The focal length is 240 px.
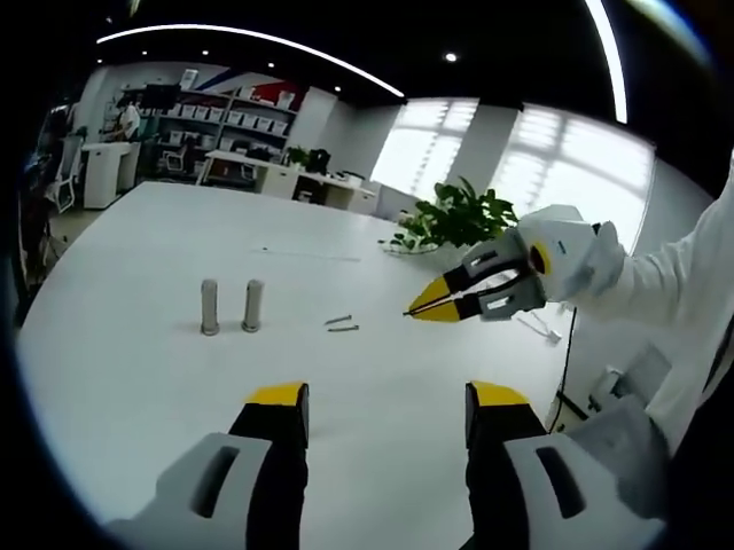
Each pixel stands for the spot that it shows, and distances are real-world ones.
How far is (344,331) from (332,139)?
5699 mm

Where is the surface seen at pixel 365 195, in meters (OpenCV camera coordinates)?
(-0.244, -1.163, 3.231)

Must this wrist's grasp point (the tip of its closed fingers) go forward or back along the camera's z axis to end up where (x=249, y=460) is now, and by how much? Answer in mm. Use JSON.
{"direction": "back", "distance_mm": 69}

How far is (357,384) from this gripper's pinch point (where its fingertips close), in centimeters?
16.8

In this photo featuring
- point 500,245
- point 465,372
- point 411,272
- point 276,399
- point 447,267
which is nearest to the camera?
point 276,399

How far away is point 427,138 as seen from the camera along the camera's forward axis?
10.925 feet

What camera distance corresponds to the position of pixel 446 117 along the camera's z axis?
305.0cm

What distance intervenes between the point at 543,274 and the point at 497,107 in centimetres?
337.6

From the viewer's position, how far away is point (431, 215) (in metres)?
0.87

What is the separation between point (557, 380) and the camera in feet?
1.43

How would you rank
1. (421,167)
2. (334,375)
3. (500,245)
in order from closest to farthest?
(500,245) < (334,375) < (421,167)

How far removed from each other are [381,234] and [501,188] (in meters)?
2.08

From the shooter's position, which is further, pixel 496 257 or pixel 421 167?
pixel 421 167

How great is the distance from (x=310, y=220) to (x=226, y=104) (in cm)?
503.8

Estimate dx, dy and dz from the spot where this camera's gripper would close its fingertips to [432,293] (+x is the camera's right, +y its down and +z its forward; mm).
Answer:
(44, -44, 111)

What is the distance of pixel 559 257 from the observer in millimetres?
131

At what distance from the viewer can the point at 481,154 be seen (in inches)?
98.98

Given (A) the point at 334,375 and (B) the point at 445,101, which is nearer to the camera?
(A) the point at 334,375

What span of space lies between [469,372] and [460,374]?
0.075ft

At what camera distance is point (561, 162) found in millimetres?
1815

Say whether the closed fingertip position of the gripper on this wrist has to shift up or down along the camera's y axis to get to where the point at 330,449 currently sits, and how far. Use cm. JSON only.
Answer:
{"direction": "down", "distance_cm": 9.8}

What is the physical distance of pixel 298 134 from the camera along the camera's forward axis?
442.4 centimetres

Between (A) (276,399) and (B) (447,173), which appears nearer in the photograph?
(A) (276,399)

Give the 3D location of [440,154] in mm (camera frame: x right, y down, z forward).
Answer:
(842, -1811, 3117)

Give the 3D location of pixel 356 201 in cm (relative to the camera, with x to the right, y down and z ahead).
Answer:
(-36.7, -106.8, 319.7)

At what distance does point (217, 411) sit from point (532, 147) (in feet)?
10.15

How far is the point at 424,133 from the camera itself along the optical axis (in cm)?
336.7
